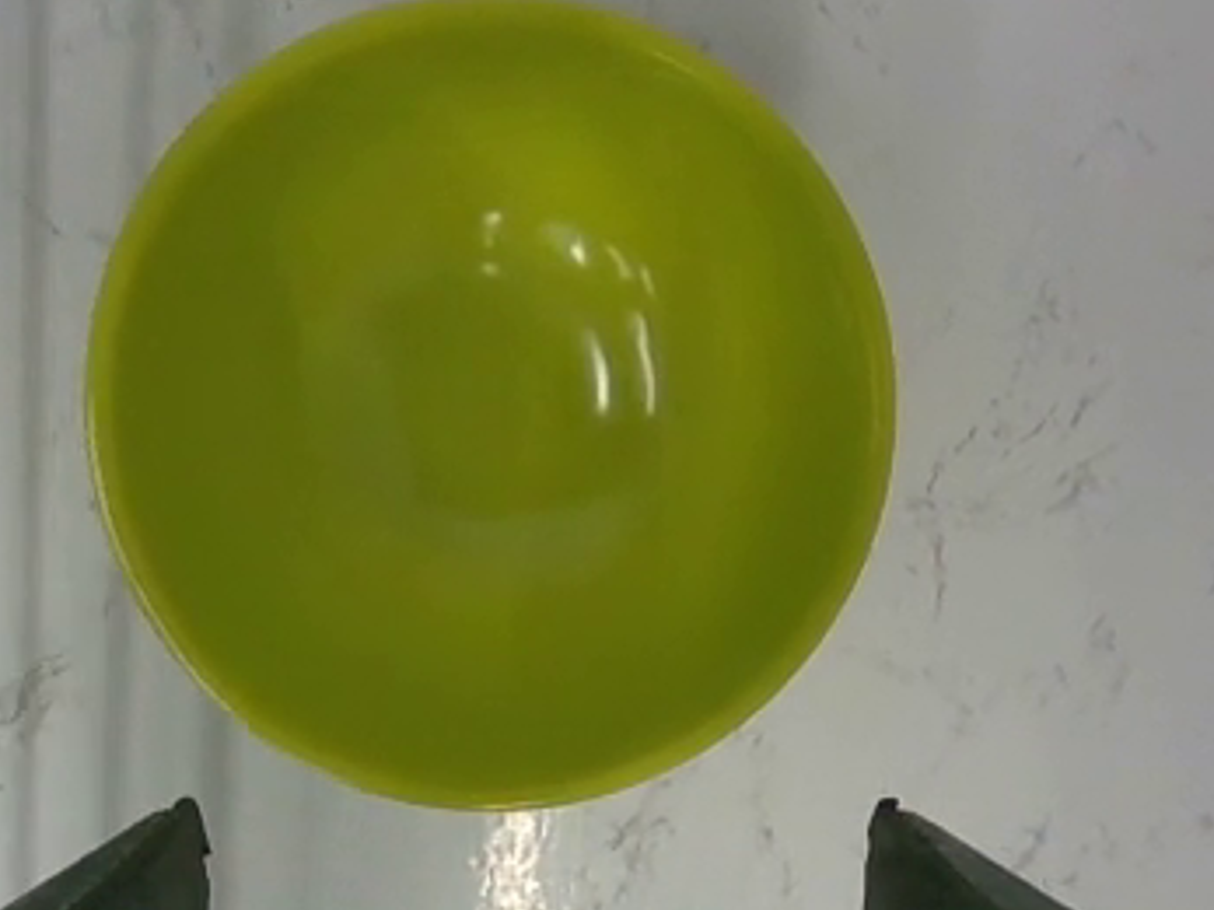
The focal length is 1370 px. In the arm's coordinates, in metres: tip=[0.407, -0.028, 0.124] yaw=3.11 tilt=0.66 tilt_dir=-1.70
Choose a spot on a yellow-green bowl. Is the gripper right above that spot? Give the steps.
Yellow-green bowl: pixel (491, 337)
Going straight down, the gripper lands at: (504, 702)
Gap right in the image: about 0.000 m
Gap up in the image: about 0.056 m
Image right, in the arm's axes = (cos(yaw), sin(yaw)) = (cos(3.11), sin(3.11)) = (-1.000, 0.032)
Image up, in the arm's axes = (-sin(yaw), cos(yaw)) = (-0.032, -1.000)
Move = gap right * image right + gap up * image up = 0.000 * (-1.000, 0.032) + 0.056 * (-0.032, -1.000) = (-0.002, -0.056) m
Target = tip + move = (0.407, -0.028) + (-0.002, -0.056) = (0.405, -0.084) m
Distance to move = sqrt((-0.002)^2 + (-0.056)^2) = 0.056 m
Lined up (within 0.02 m)? 0.056 >= 0.02, so no
